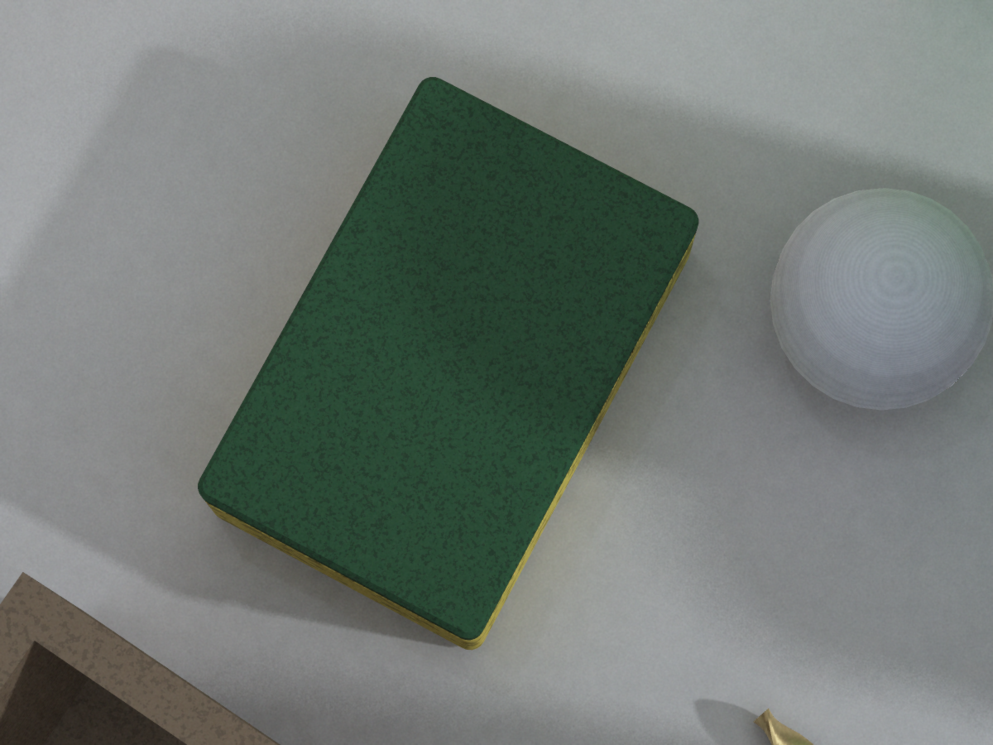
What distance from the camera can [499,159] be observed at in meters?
0.554

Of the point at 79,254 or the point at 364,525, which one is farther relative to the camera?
the point at 79,254

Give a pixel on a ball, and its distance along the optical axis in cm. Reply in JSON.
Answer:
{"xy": [882, 299], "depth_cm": 53.7}

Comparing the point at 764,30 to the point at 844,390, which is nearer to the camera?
the point at 844,390

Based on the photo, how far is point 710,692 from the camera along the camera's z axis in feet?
1.859

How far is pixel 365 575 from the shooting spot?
0.541 meters

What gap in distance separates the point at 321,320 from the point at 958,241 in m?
0.121

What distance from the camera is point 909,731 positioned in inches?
22.25

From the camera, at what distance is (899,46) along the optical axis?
589mm

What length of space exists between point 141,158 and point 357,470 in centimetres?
8.7

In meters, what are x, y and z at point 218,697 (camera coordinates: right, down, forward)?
(-0.055, 0.064, 0.567)

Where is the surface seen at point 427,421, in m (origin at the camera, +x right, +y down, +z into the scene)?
(-0.013, 0.009, 0.546)

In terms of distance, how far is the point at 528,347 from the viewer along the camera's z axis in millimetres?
548

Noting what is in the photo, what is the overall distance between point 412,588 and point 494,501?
0.022 metres

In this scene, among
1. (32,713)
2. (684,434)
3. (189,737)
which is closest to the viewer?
(189,737)

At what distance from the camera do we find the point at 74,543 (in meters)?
0.572

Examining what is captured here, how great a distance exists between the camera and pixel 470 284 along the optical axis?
1.805ft

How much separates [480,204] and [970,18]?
114 mm
